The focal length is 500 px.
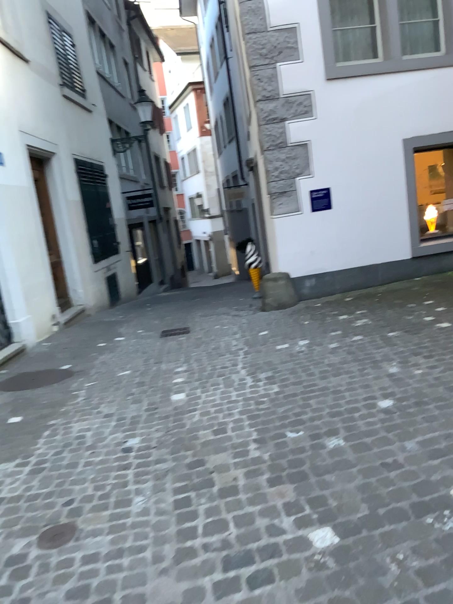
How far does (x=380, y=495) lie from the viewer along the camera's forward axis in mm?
2043

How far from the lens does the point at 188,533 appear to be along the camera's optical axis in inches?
80.5

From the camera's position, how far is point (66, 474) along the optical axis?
107 inches

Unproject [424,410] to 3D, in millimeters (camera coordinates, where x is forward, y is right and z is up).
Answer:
(2684, 1065, -615)

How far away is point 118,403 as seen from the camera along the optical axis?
3.79 meters

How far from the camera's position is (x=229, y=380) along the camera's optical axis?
3.93m

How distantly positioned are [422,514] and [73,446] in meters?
2.07

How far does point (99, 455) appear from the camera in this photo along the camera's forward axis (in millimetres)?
2900

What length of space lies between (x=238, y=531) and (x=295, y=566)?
32cm

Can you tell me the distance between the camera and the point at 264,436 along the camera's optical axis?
2795 mm

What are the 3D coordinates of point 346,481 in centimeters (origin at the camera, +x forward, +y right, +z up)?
(219, 53, -81)

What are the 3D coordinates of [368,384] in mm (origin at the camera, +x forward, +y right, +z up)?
(3246, 922, -577)

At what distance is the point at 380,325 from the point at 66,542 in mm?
3370

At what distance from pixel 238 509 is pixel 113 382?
2.46m

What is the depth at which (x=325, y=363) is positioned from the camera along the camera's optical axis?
3.86m

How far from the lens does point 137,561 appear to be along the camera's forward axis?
1.92m

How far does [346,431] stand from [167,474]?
0.96 metres
